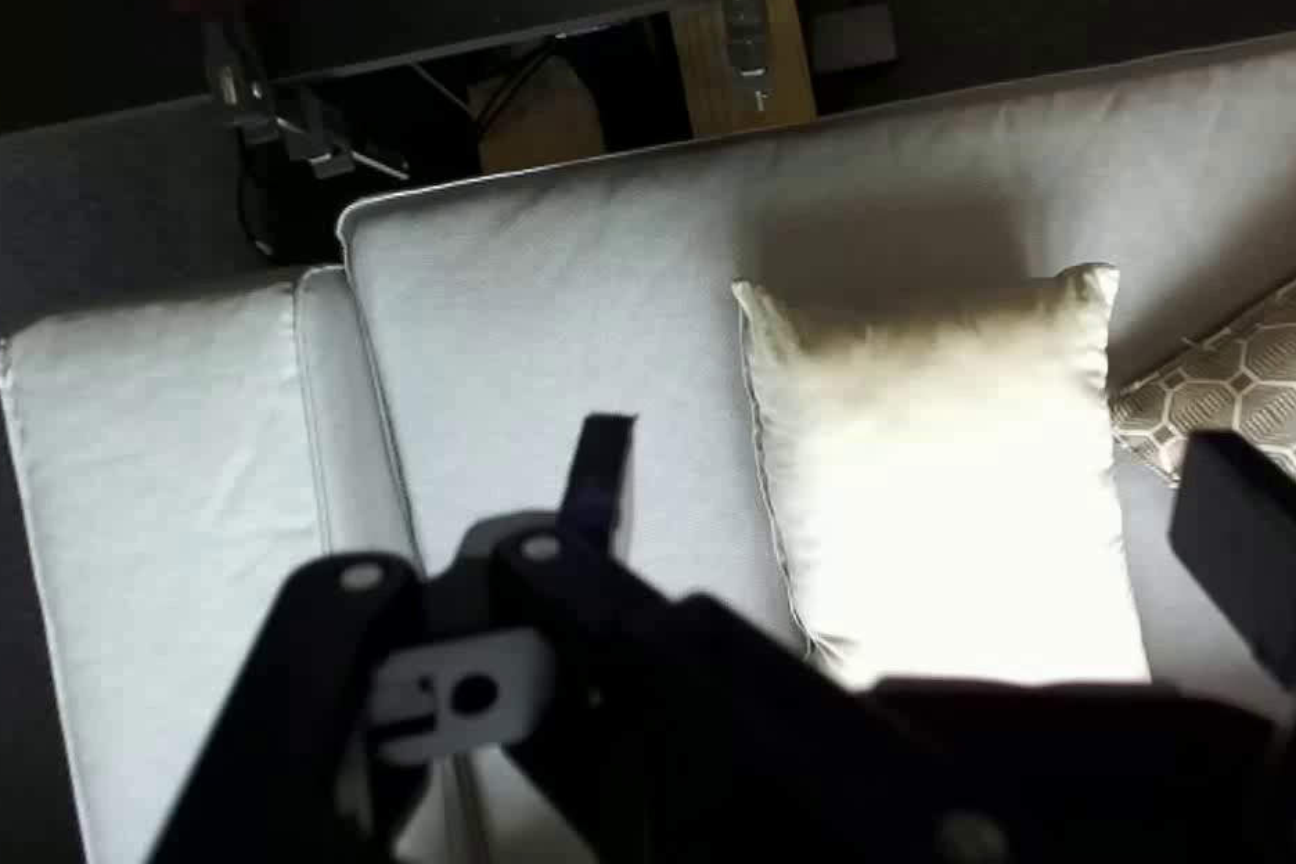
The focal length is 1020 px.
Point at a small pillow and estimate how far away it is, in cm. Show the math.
Pixel: (951, 477)
Endpoints: (763, 493), (1113, 467)
Span in the image = sqrt((1113 - 763)^2 + (493 - 467)^2) = 351 px
Physical span: about 24.7 cm
Depth = focal length * physical span / span in the image = 1020 * 24.7 / 351 = 71.8 cm
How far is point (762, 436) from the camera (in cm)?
74.2
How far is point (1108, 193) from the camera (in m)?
0.80
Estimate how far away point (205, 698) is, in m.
0.78
